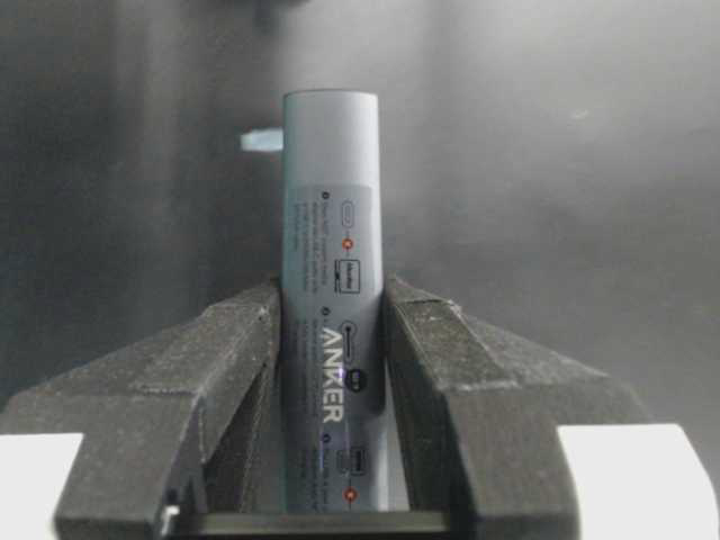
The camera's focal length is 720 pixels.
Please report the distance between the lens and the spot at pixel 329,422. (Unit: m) Approx. 0.146 meters.
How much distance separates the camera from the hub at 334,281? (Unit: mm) Approx. 149 millimeters.
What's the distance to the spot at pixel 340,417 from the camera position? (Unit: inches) Approx. 5.7 inches.
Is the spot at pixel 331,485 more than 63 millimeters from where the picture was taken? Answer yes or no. Yes.
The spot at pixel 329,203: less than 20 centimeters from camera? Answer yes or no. Yes.
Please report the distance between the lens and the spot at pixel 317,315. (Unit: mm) Approx. 148 millimeters.
